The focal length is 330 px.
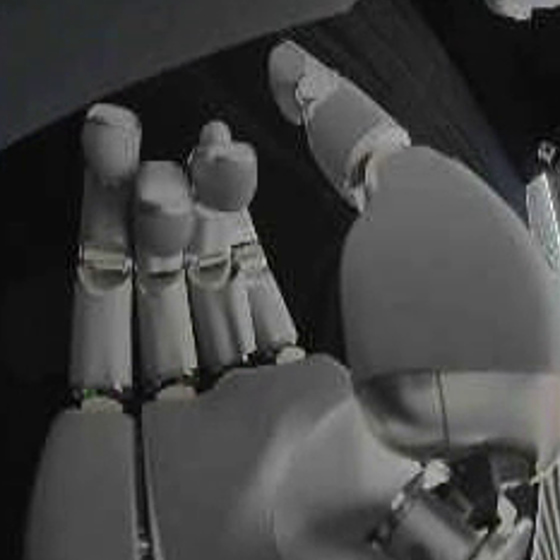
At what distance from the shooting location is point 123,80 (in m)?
0.282

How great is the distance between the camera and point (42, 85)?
199 mm

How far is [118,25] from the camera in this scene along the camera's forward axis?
0.705ft

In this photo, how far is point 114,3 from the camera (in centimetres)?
19.2

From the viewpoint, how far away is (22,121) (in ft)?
0.690

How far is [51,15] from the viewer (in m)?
0.157

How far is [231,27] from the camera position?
1.177 ft

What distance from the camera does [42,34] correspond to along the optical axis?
0.535ft

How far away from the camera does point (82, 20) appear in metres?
0.182
